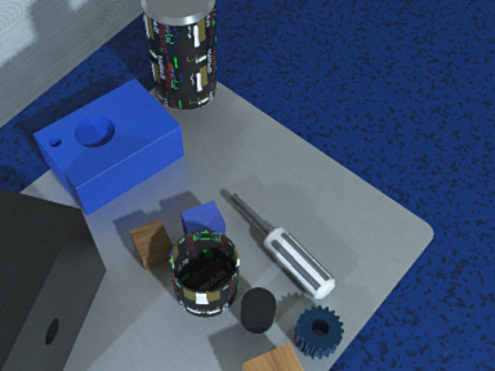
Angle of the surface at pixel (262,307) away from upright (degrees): 90°
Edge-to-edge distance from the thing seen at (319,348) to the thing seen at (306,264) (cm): 1cm
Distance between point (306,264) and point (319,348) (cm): 7cm
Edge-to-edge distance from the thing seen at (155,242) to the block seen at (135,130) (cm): 5cm
